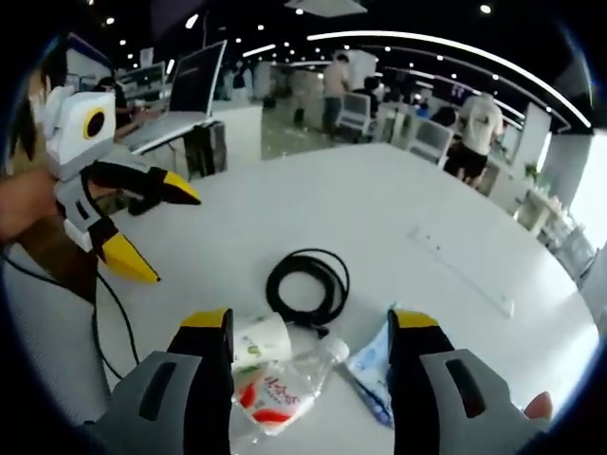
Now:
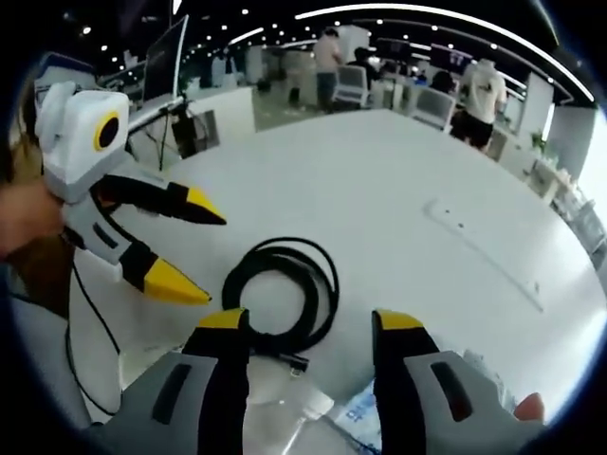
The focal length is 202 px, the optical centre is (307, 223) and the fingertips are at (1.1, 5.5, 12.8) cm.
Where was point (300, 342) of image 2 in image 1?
[324, 317]
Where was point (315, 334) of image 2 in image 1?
[333, 312]
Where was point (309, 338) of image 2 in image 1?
[329, 315]
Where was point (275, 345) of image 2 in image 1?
[307, 318]
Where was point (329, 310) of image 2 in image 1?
[341, 299]
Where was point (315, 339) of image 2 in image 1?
[332, 316]
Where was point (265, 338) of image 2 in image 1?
[299, 314]
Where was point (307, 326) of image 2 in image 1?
[328, 307]
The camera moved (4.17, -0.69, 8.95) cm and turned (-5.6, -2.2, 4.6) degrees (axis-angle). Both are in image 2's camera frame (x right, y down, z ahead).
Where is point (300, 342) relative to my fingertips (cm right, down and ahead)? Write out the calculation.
Same point in image 1: (324, 317)
Lens distortion: too large to triangulate
Estimated depth ≈ 13.7 cm
Right of the camera ≈ -0.6 cm
Down from the camera ≈ 9.3 cm
From the fingertips = (right, down, depth) - fingertips = (-0.6, 9.3, 13.7) - (1.1, 5.5, 12.8) = (-1.7, 3.8, 0.9) cm
Would closing now pinch that exact spot? no
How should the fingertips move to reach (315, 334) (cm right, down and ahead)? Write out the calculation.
Same point in image 1: (333, 312)
Lens distortion: large, but it mostly cancels out here
Corrected for the turn = (333, 312) rotated by (5.6, 2.2, -4.6) degrees = (346, 287)
Disparity in y = 287 - 334 = -47 px
Pixels from centre = 287 - 223 = 64 px
Depth = (focal length * move down - pixels from centre * move ahead) / disparity = (202 * (-0.69) - 64 * 8.95) / (-47) = (-139.38 - 572.8) / (-47) = -712.18 / (-47) = 15.2 cm
Right of the camera ≈ 0.7 cm
Down from the camera ≈ 9.4 cm
From the fingertips = (right, down, depth) - fingertips = (0.7, 9.4, 15.2) - (1.1, 5.5, 12.8) = (-0.4, 3.9, 2.4) cm
Would closing now pinch that exact spot? no
